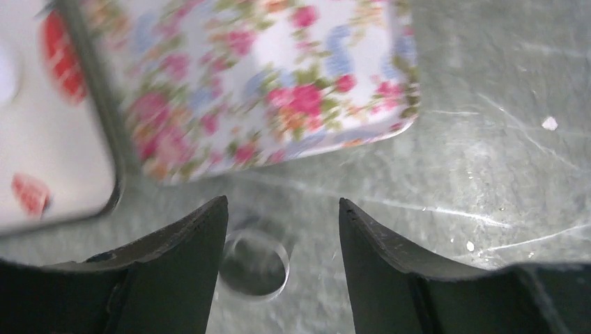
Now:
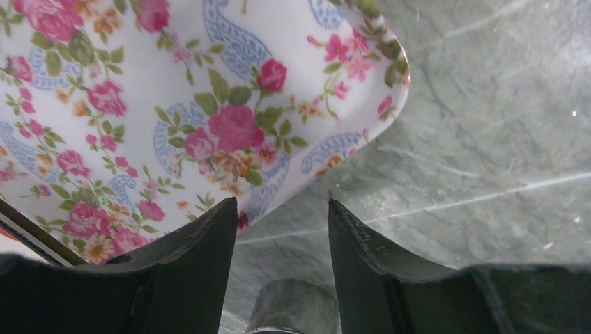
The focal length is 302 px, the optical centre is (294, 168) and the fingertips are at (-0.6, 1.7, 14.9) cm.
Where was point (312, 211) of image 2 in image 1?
[315, 175]
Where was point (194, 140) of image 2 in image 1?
[277, 94]
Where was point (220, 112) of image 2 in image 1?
[305, 87]
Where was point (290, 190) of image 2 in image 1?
[319, 150]
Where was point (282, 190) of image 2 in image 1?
[312, 149]
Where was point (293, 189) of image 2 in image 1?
[322, 150]
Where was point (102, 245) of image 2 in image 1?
[148, 132]
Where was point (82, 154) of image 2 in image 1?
[191, 62]
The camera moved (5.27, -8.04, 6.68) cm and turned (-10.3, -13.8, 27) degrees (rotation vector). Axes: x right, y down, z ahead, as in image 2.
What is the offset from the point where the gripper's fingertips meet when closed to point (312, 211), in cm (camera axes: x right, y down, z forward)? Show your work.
Match in image 1: (315, 175)
Lens distortion: small
Without the rotation = (315, 175) rotated by (10.3, 13.8, -27) degrees = (377, 92)
Parallax in y = 92 - 211 = -119 px
Pixels from centre = 92 - 168 = -76 px
Depth = (focal length * move down - pixels from centre * move ahead) / parallax = (302 * (-8.04) - (-76) * 6.68) / (-119) = (-2428.08 - (-507.68)) / (-119) = -1920.4 / (-119) = 16.1 cm
Right of the camera = (x - centre x) * depth / focal length = (312 - 294) * 16.1 / 302 = 1.0 cm
Down from the camera = (y - centre y) * depth / focal length = (211 - 168) * 16.1 / 302 = 2.3 cm
Offset = (right, down, depth) - fingertips = (1.0, 2.3, 16.1) - (-0.6, 1.7, 14.9) = (1.6, 0.6, 1.2) cm
Between the fingers? maybe
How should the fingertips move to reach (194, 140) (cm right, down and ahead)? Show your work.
Match in image 1: (277, 94)
Lens distortion: small
Without the rotation = (277, 94) rotated by (10.3, 13.8, -27) degrees = (302, 35)
Parallax in x = 302 - 194 = 108 px
Pixels from centre = 302 - 294 = 8 px
Depth = (focal length * move right - pixels from centre * move ahead) / parallax = (302 * 5.27 - 8 * 6.68) / 108 = (1591.54 - 53.44) / 108 = 1538.1 / 108 = 14.2 cm
Right of the camera = (x - centre x) * depth / focal length = (194 - 294) * 14.2 / 302 = -4.7 cm
Down from the camera = (y - centre y) * depth / focal length = (140 - 168) * 14.2 / 302 = -1.3 cm
Offset = (right, down, depth) - fingertips = (-4.7, -1.3, 14.2) - (-0.6, 1.7, 14.9) = (-4.1, -3.0, -0.7) cm
Between the fingers? no
